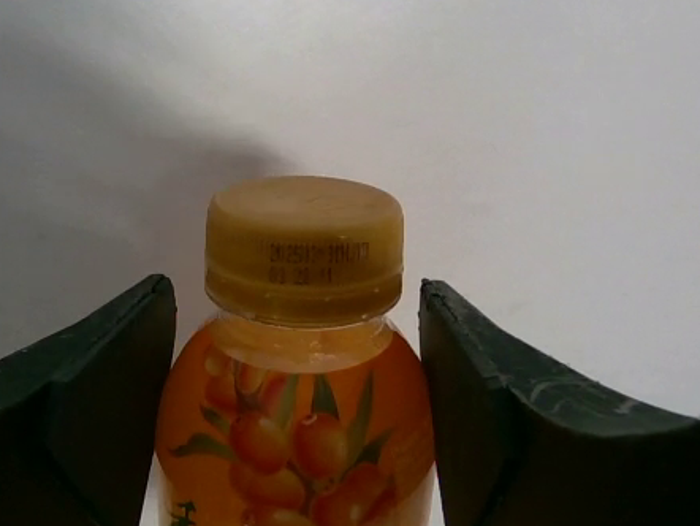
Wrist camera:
the surface at column 365, row 322 camera range	0.117 m
less depth (the surface at column 667, row 374 vs the surface at column 466, row 129)	The surface at column 466, row 129
closer one (the surface at column 507, row 175, the surface at column 653, row 349)	The surface at column 507, row 175
the surface at column 376, row 357 camera range	0.114 m
the surface at column 624, row 65 distance from lens	0.202 m
